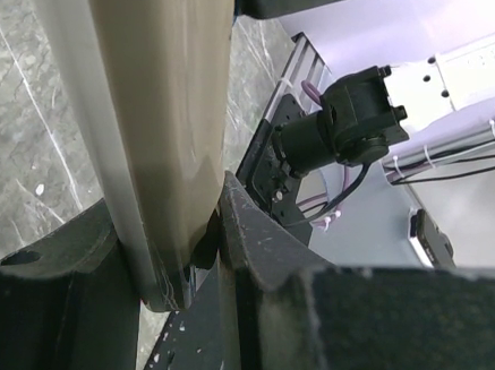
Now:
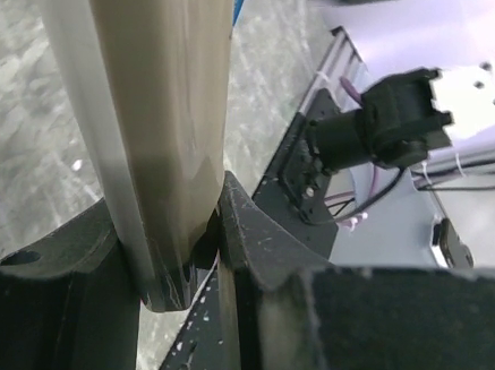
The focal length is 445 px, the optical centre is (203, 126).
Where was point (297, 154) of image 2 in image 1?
[264, 160]
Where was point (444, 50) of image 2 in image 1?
[398, 48]
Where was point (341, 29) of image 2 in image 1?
[302, 35]
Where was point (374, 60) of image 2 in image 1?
[336, 62]
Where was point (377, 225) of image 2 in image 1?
[352, 222]
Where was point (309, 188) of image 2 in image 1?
[279, 192]
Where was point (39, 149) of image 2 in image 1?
[0, 177]
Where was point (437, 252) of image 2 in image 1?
[416, 243]
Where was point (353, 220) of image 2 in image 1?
[327, 219]
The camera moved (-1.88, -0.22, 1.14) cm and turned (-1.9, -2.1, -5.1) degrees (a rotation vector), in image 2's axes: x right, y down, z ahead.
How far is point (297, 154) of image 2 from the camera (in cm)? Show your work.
Same point in image 1: (264, 160)
Lens distortion: small
With the camera's turn undone = (264, 160) rotated by (1.9, 2.1, 5.1) degrees = (278, 151)
Shift in x = 278 - 297 = -19 px
Pixels from centre = 278 - 203 = 75 px
Depth = (focal length * move right - pixels from centre * move ahead) / shift = (445 * (-1.88) - 75 * 1.14) / (-19) = (-836.6 - 85.5) / (-19) = -922.1 / (-19) = 48.5 cm
